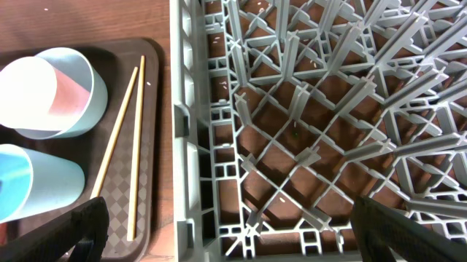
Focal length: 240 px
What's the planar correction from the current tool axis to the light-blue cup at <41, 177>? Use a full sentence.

It's 0.192 meters to the left and 0.071 meters down in the gripper's frame.

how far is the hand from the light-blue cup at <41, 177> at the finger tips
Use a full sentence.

The gap between the jaw tips and the light-blue cup at <41, 177> is about 0.237 meters.

